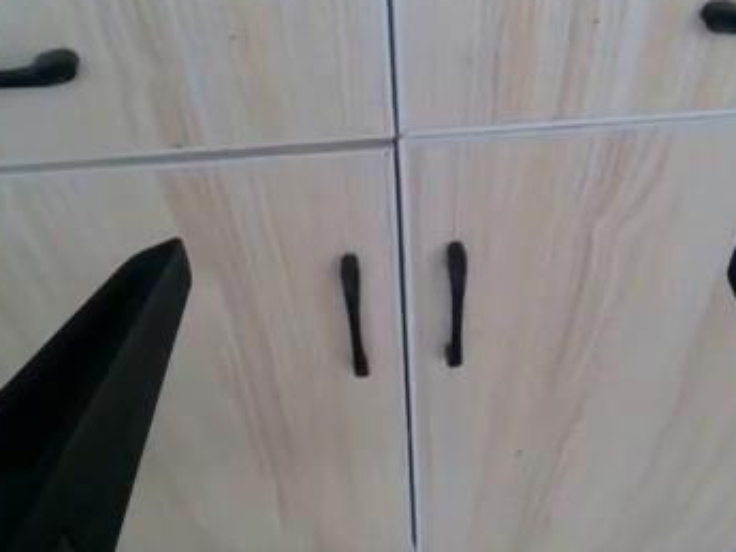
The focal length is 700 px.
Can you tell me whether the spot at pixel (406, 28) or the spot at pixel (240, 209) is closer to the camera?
the spot at pixel (406, 28)
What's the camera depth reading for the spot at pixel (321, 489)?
26.5 in
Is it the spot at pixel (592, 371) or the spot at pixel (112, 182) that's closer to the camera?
the spot at pixel (112, 182)
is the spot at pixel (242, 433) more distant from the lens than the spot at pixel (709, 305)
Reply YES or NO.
YES
